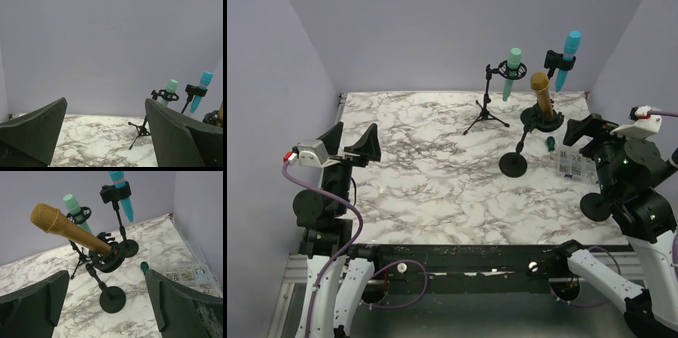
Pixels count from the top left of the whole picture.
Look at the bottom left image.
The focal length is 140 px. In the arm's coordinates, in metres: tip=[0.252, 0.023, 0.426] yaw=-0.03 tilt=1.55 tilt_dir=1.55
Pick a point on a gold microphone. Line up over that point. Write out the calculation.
Gold microphone: pixel (69, 228)
Where the gripper would land: (144, 334)
Error right in the picture ≈ -0.083 m
Error up in the picture ≈ 0.124 m
Picture right, in the arm's axes = (cos(yaw), sin(yaw)) = (cos(-0.03), sin(-0.03)) = (1.000, -0.030)
Picture up, in the arm's axes = (-sin(yaw), cos(yaw)) = (0.030, 1.000)
Move = error right * picture right + error up * picture up = -0.083 * (1.000, -0.030) + 0.124 * (0.030, 1.000) = (-0.079, 0.126) m
Goal = tip + move = (0.252, 0.023) + (-0.079, 0.126) = (0.173, 0.149) m
Distance to move = sqrt((-0.079)^2 + 0.126^2) = 0.149 m
Lined up before the move (within 0.02 m)? 0.149 >= 0.02, so no
